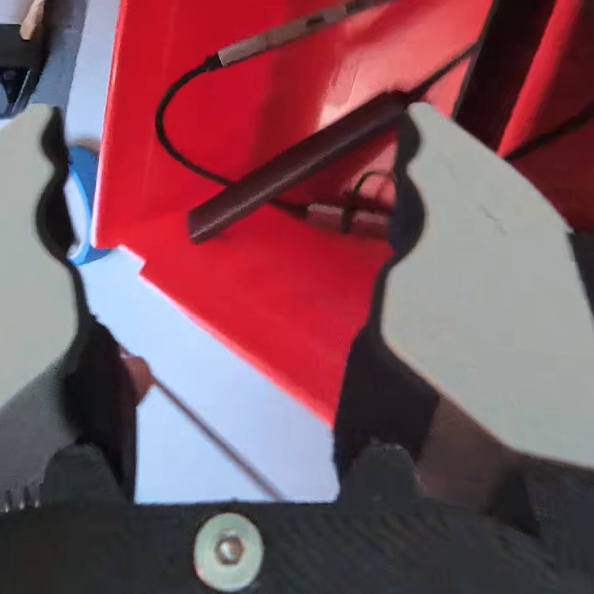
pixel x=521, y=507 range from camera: 6.8 cm
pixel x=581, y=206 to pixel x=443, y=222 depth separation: 16.0 cm
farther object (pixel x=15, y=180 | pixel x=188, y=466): pixel x=188, y=466
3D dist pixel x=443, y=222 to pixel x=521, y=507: 4.1 cm
